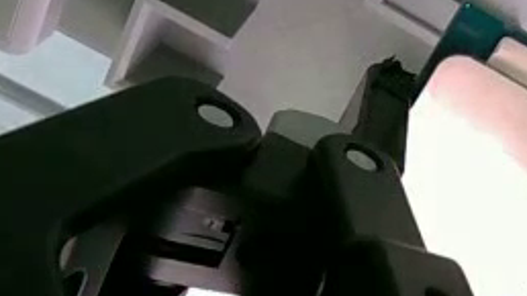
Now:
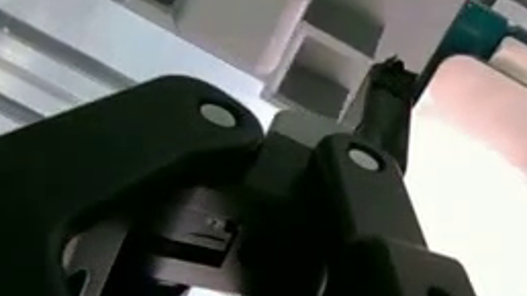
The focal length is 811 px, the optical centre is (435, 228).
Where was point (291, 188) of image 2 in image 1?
on the gripper
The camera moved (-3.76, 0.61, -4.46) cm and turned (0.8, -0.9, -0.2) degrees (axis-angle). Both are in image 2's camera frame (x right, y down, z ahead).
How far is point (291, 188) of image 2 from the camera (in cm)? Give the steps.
In image 1: it moves with the camera, so can't triangulate
Depth by eye: about 10.9 cm
